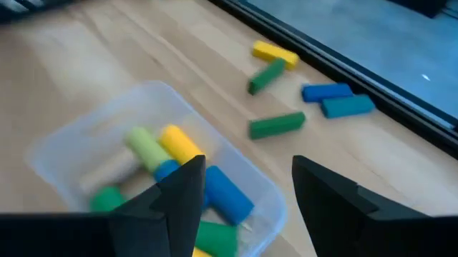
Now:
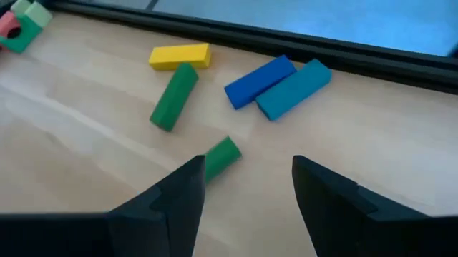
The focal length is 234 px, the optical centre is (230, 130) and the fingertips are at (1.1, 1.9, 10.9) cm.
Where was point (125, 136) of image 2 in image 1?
[218, 85]
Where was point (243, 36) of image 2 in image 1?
[323, 61]
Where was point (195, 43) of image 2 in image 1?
[284, 51]
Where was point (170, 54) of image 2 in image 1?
[270, 49]
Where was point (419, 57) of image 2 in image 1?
[435, 122]
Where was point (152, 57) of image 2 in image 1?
[255, 45]
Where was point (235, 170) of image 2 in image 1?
[294, 135]
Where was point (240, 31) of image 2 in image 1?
[322, 57]
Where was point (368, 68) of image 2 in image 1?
[399, 114]
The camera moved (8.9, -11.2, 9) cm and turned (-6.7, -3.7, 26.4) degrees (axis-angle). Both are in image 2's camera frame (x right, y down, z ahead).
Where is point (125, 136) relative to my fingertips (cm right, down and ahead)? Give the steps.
Match in image 1: (218, 85)
Lens distortion: small
Without the rotation = (218, 85) rotated by (6.7, 3.7, -26.4) degrees = (207, 64)
Shift in x = 207 - 125 = 82 px
Pixels from centre = 207 - 230 = -23 px
Depth = (focal length * move right - pixels from centre * move ahead) / shift = (234 * 8.9 - (-23) * 9) / 82 = (2082.6 - (-207)) / 82 = 2289.6 / 82 = 27.9 cm
Right of the camera = (x - centre x) * depth / focal length = (125 - 230) * 27.9 / 234 = -12.5 cm
Down from the camera = (y - centre y) * depth / focal length = (136 - 130) * 27.9 / 234 = 0.7 cm
From the fingertips = (right, down, depth) - fingertips = (-12.5, 0.7, 27.9) - (1.1, 1.9, 10.9) = (-13.6, -1.2, 17.0) cm
Is that point where the fingertips would close? no
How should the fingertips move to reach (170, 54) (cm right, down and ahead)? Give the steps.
Match in image 1: (270, 49)
Lens distortion: small
Without the rotation = (270, 49) rotated by (6.7, 3.7, -26.4) degrees = (238, 3)
Shift in x = 238 - 170 = 68 px
Pixels from centre = 238 - 230 = 8 px
Depth = (focal length * move right - pixels from centre * move ahead) / shift = (234 * 8.9 - 8 * 9) / 68 = (2082.6 - 72) / 68 = 2010.6 / 68 = 29.6 cm
Right of the camera = (x - centre x) * depth / focal length = (170 - 230) * 29.6 / 234 = -7.6 cm
Down from the camera = (y - centre y) * depth / focal length = (54 - 130) * 29.6 / 234 = -9.6 cm
From the fingertips = (right, down, depth) - fingertips = (-7.6, -9.6, 29.6) - (1.1, 1.9, 10.9) = (-8.7, -11.5, 18.7) cm
Is that point where the fingertips would close? no
